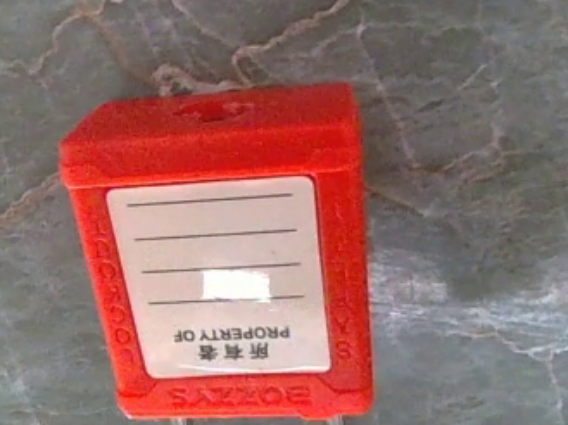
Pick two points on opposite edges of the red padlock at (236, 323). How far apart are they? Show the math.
Real size ≈ 3.8 cm
Edges: (106, 334), (369, 312)
Size in the image = √((369 - 106)² + (334 - 312)²) = 264 px
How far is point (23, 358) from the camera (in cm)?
12.7
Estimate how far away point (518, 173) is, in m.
0.102
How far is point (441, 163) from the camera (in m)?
0.103
